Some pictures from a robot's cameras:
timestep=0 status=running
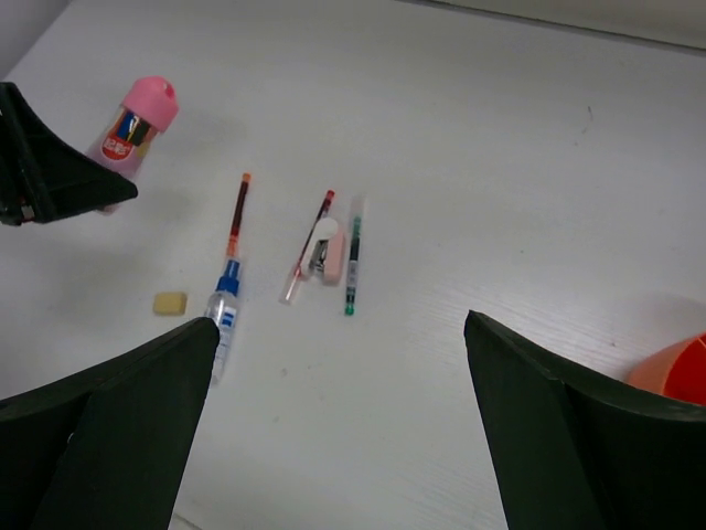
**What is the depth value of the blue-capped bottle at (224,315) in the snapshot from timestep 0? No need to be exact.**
0.45 m

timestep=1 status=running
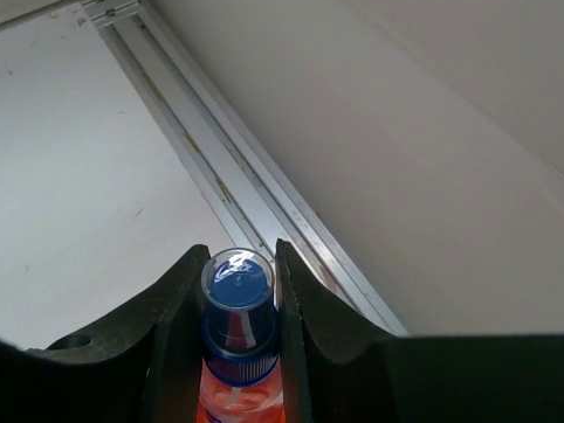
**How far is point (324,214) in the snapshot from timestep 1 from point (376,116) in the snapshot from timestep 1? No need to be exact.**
0.12 m

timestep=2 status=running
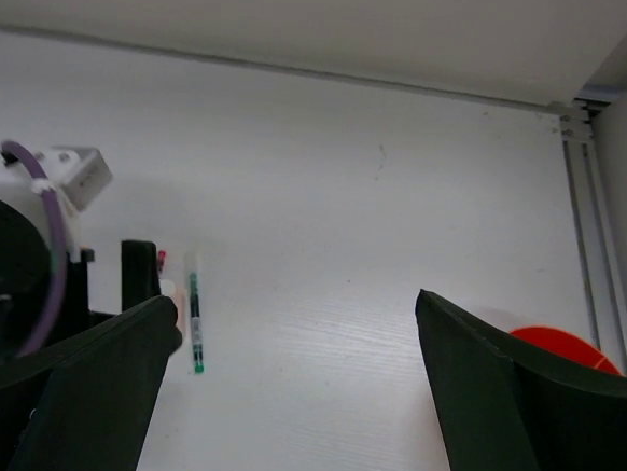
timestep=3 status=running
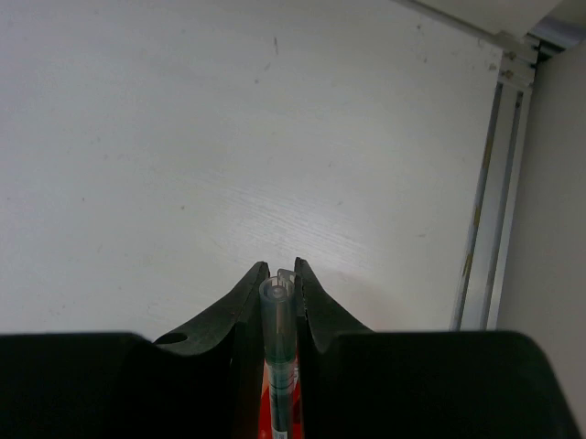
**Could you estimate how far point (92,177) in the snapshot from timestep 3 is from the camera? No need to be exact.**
0.33 m

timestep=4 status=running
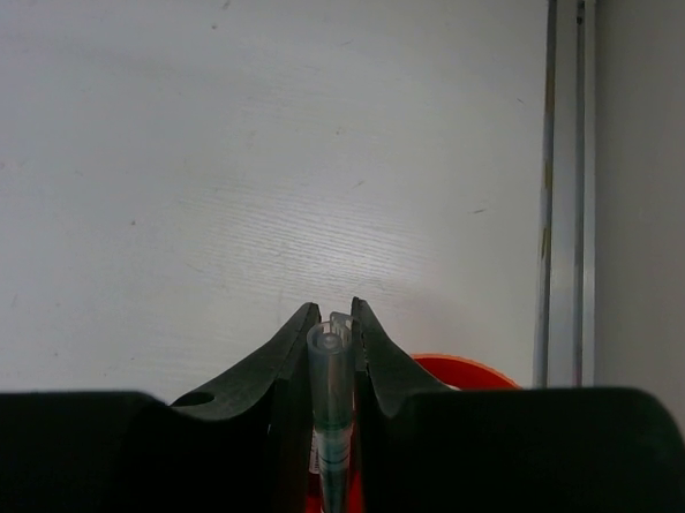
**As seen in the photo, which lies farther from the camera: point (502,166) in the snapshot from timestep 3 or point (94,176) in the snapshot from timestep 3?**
point (502,166) in the snapshot from timestep 3

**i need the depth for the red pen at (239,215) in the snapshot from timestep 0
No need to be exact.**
0.52 m

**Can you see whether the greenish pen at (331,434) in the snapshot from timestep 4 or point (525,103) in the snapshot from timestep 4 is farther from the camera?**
point (525,103) in the snapshot from timestep 4

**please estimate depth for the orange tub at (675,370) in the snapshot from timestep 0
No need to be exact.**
0.33 m

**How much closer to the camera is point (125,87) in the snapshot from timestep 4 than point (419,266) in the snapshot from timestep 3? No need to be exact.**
0.06 m

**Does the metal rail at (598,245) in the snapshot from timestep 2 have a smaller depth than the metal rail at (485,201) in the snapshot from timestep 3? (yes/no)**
no

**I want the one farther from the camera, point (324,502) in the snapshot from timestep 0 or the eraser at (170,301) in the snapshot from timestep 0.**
the eraser at (170,301) in the snapshot from timestep 0

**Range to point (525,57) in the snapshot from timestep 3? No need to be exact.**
0.47 m

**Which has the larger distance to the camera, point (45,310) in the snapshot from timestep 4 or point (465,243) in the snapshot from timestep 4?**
point (465,243) in the snapshot from timestep 4

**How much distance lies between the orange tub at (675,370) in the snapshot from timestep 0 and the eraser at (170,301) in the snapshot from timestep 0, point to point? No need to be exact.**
0.48 m

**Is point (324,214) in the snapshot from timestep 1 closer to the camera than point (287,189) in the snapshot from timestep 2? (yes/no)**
yes

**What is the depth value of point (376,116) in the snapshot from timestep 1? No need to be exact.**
0.30 m

